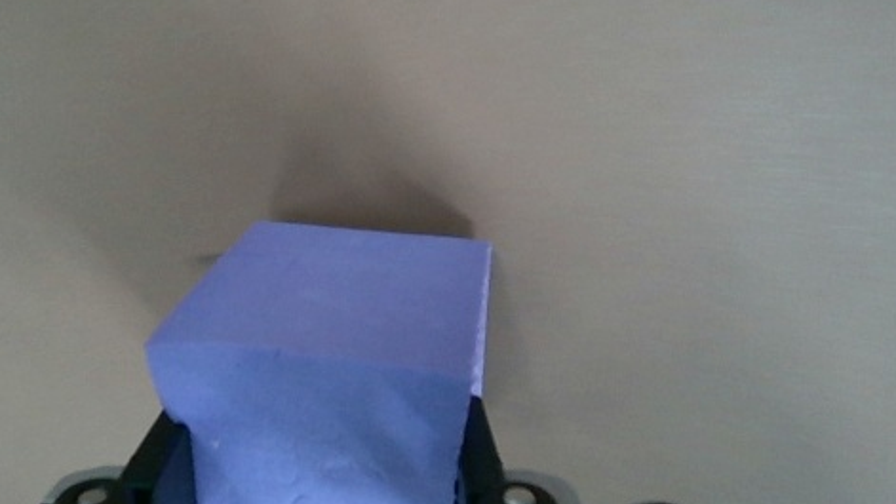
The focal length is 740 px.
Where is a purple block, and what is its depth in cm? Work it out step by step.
Position in the image: (320, 362)
Edges: (170, 411), (462, 437)
Size in the image = sqrt((462 - 170)^2 + (437 - 411)^2) = 293 px
Actual size: about 5.4 cm
Distance from the camera = focal length * actual size / size in the image = 740 * 5.4 / 293 = 13.6 cm
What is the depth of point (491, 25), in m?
0.172
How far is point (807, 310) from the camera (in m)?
0.180
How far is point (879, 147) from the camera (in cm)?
16.7
